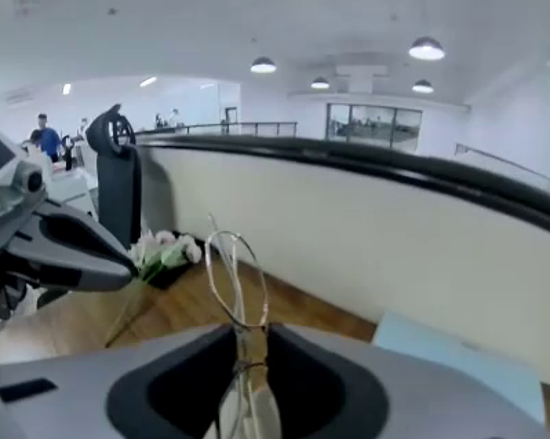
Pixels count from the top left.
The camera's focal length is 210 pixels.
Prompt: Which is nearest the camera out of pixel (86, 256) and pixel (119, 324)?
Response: pixel (86, 256)

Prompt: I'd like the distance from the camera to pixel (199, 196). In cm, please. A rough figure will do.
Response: roughly 55 centimeters

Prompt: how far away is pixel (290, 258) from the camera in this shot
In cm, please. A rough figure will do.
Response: roughly 43 centimeters

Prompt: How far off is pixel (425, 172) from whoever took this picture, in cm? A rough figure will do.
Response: roughly 28 centimeters

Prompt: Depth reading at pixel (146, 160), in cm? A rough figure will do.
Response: roughly 68 centimeters

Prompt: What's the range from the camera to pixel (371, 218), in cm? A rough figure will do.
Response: roughly 31 centimeters

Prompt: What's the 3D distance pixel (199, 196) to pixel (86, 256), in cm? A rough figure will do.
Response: roughly 43 centimeters

